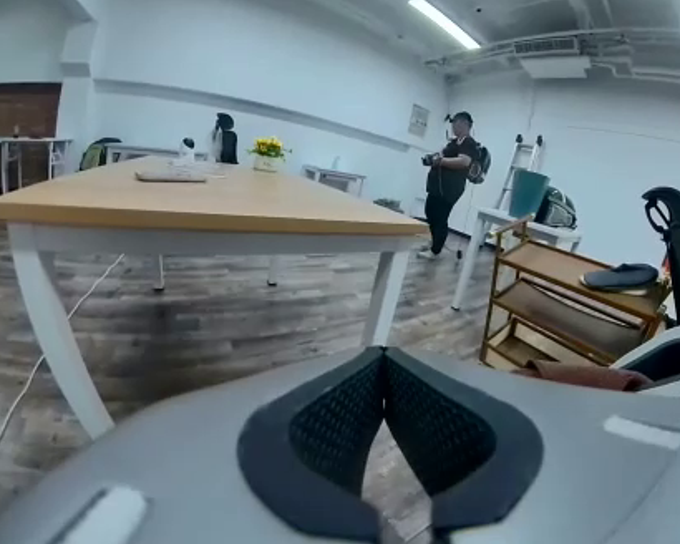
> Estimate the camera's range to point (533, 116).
approximately 266.2 centimeters
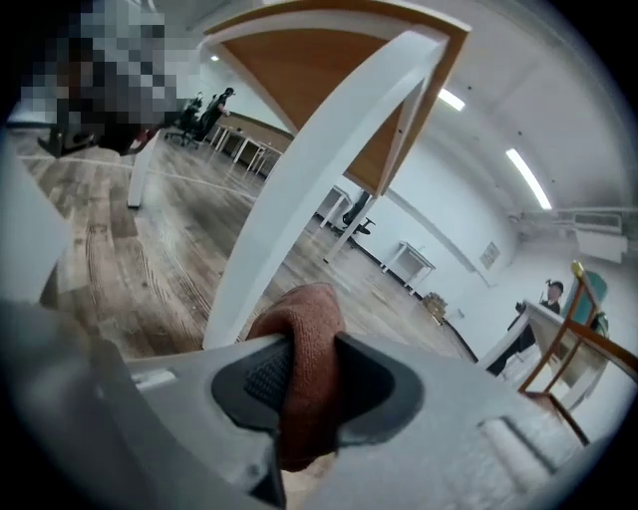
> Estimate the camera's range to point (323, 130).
approximately 11.4 centimeters
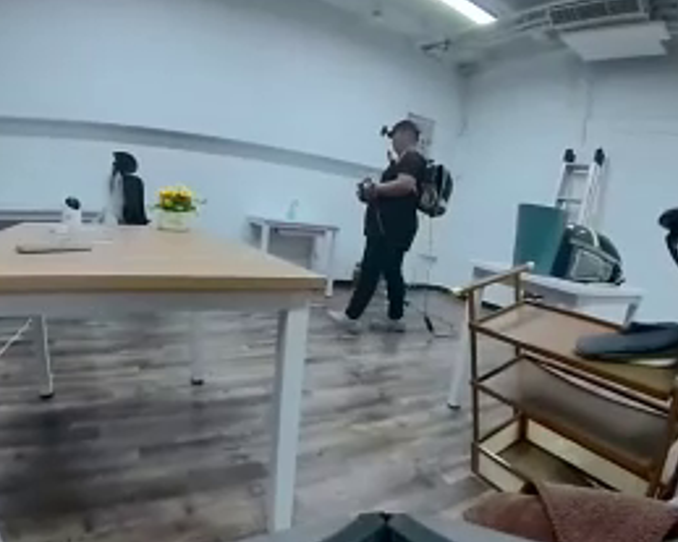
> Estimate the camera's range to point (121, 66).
approximately 318.4 centimeters
